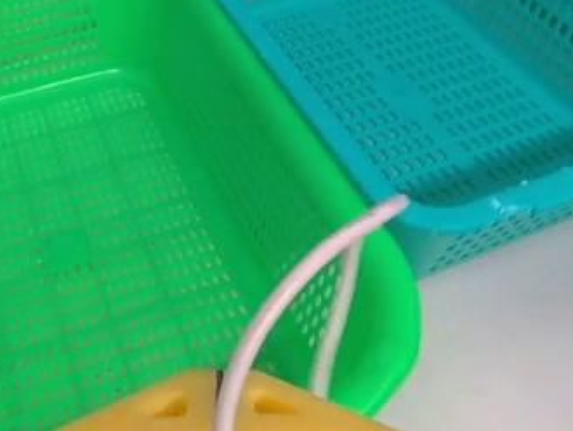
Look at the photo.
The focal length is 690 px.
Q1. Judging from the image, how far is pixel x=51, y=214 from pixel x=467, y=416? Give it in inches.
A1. 10.3 in.

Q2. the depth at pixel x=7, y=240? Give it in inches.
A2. 15.7 in.

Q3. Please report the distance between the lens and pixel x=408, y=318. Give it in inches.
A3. 11.0 in.

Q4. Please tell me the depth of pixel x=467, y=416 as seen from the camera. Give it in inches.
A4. 14.1 in.

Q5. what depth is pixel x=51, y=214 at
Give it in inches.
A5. 16.3 in.

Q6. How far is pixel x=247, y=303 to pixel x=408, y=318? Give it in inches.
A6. 4.9 in.

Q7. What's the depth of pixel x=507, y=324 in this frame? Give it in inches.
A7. 15.5 in.

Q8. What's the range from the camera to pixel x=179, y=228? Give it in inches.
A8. 16.3 in.

